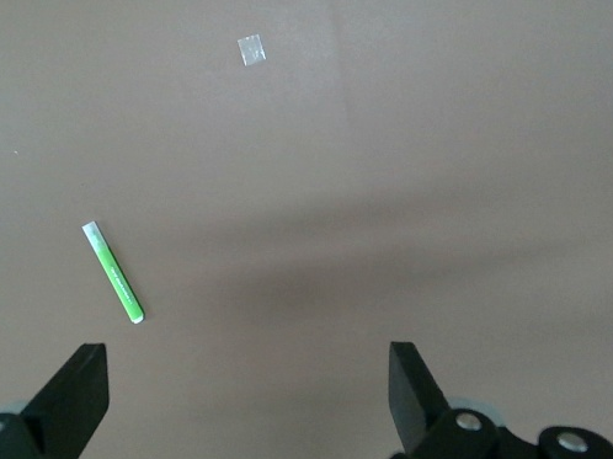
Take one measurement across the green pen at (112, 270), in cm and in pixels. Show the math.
Actual size: about 13.4 cm
Edges: (87, 223), (140, 322)
Size in the image = sqrt((140 - 87)^2 + (322 - 223)^2) = 112 px
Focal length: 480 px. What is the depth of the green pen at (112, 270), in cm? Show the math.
Depth = focal length * actual size / size in the image = 480 * 13.4 / 112 = 57.4 cm
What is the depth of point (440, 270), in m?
0.540
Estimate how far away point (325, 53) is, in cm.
51.8
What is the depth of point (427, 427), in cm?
11.3
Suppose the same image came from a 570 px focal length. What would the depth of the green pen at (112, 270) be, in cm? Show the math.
Depth = focal length * actual size / size in the image = 570 * 13.4 / 112 = 68.2 cm
